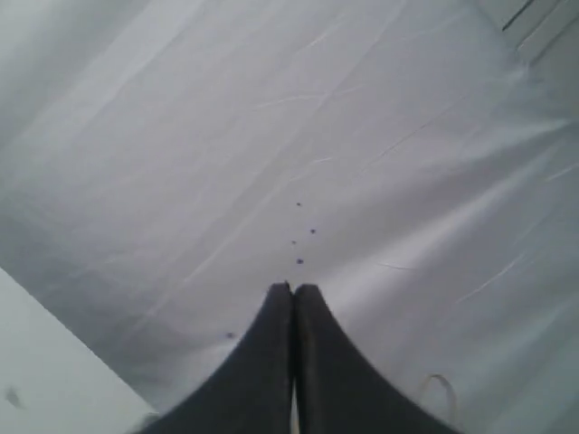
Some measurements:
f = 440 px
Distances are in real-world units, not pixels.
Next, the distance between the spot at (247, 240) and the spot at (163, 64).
approx 33.4 cm
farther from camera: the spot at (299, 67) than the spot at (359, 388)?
Yes
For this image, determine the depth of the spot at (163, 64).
About 75.5 cm from the camera.
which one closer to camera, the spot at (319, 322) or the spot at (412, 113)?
The nearer one is the spot at (319, 322).
